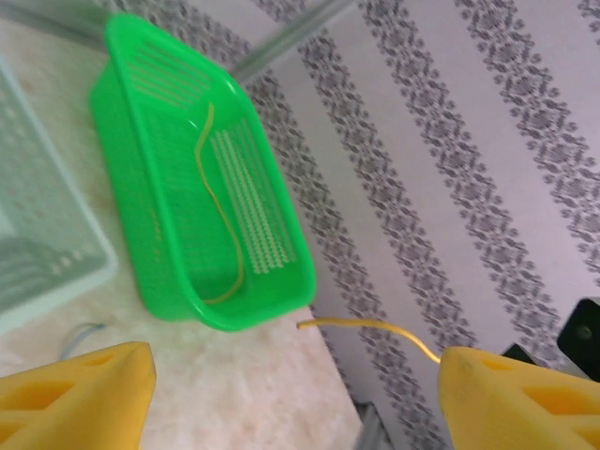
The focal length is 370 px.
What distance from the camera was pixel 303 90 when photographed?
72.5 centimetres

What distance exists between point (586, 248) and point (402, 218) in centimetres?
28.3

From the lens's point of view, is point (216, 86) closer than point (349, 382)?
Yes

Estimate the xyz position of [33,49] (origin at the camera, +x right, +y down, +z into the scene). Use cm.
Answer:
(-28.8, -19.8, 40.3)

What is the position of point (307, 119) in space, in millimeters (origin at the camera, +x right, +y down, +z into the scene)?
(28, -214, 729)

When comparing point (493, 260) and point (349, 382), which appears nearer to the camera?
point (493, 260)

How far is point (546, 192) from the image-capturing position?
0.581 metres

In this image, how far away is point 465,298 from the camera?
0.651 metres

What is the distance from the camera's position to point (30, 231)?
0.986 ft

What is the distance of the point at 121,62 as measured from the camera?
1.198ft

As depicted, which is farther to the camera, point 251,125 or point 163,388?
point 251,125

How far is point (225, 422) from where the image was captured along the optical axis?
41.5 cm

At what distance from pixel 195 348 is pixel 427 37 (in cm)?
60.8

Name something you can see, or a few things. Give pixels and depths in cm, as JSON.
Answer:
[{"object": "green basket", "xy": [141, 234], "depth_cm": 37.3}]

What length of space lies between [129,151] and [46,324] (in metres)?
0.179

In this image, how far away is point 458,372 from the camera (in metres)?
0.084

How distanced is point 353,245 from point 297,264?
0.218 meters

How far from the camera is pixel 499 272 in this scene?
0.623 m
